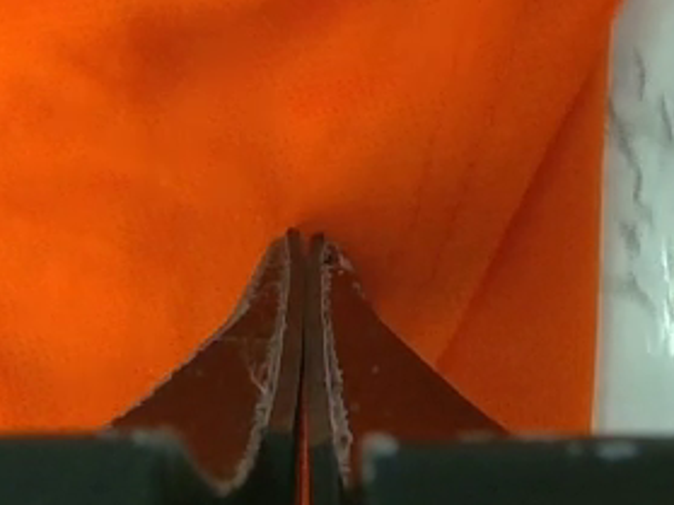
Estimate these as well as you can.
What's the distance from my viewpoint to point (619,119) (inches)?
5.6 in
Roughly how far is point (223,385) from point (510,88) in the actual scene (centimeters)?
7.1 cm
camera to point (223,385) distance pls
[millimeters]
91 mm
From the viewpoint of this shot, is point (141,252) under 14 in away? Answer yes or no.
yes
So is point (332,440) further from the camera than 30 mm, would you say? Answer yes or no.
yes
